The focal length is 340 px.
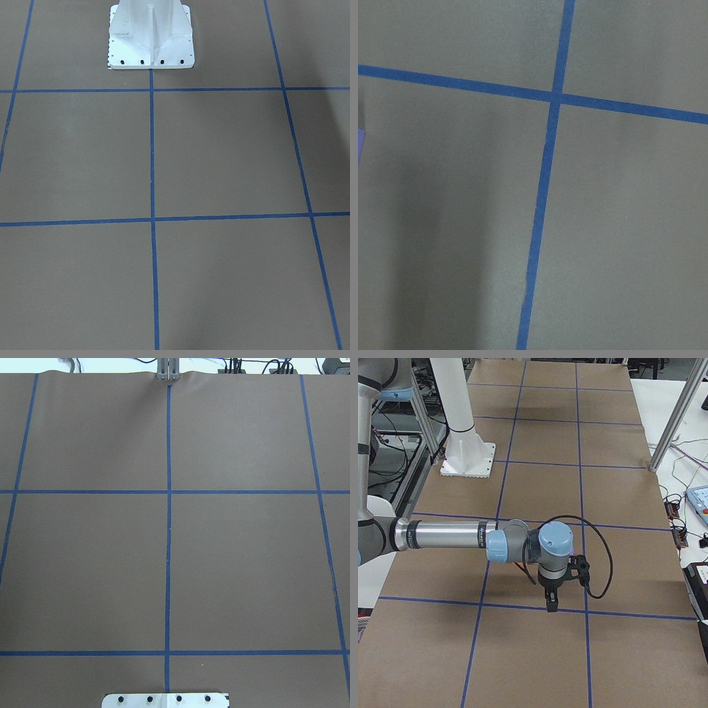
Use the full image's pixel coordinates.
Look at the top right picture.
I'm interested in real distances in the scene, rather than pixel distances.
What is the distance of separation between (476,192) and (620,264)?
0.524 feet

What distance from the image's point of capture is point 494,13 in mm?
328

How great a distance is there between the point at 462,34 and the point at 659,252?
289 millimetres

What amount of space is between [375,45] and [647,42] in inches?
10.41

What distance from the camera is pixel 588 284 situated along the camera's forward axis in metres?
0.33

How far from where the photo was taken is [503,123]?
12.98 inches

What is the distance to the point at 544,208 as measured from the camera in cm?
33.2

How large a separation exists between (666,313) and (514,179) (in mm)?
203

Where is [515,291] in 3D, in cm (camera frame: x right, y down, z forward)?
(-1.7, 11.5, 33.3)

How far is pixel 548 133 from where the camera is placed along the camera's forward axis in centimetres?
33.0

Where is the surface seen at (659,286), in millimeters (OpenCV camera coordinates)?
(127, 112, 333)

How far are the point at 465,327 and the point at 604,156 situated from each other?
21.7 cm

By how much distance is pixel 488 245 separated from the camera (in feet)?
1.09

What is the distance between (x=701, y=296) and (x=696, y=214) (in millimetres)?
84

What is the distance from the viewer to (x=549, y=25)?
0.33 m

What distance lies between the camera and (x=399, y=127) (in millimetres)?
330

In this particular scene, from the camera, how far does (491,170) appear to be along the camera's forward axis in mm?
331

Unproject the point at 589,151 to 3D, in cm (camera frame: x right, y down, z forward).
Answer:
(5.6, -2.3, 33.0)
